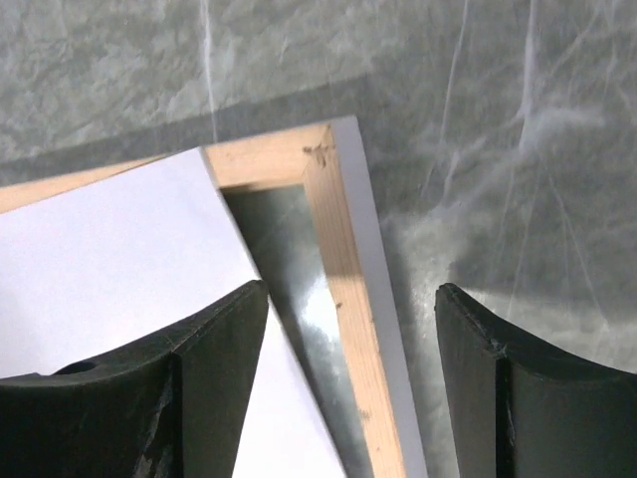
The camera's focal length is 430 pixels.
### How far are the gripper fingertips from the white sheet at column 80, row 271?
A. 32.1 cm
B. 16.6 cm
B

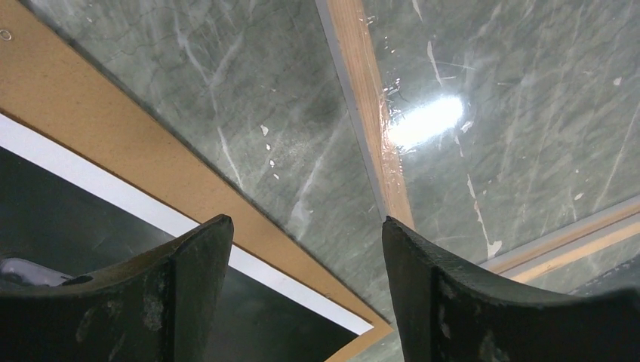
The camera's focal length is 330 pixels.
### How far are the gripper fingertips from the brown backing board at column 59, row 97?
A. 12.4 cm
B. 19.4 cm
A

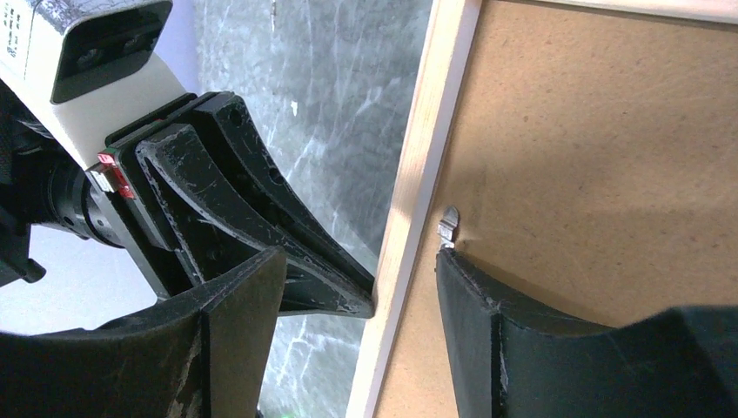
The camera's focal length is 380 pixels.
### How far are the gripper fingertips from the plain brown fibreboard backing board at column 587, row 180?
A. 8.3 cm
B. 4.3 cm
A

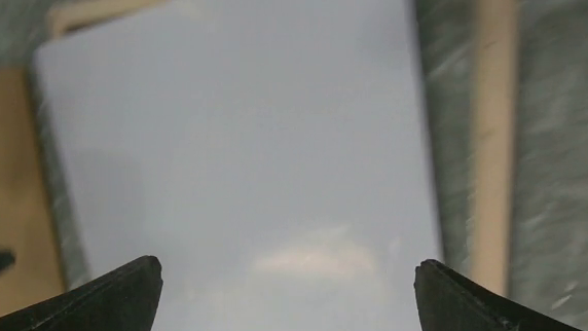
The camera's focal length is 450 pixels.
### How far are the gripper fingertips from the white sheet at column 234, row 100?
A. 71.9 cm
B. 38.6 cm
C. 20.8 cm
C

